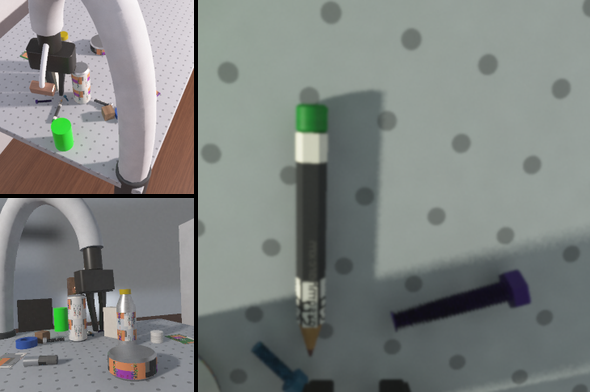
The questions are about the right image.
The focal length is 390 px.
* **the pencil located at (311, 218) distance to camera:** 4.9 inches.
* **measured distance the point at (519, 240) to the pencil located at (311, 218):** 3.0 inches.
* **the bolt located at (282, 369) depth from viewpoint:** 5.4 inches.
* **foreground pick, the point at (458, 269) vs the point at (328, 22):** The point at (328, 22).
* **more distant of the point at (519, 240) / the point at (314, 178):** The point at (519, 240).
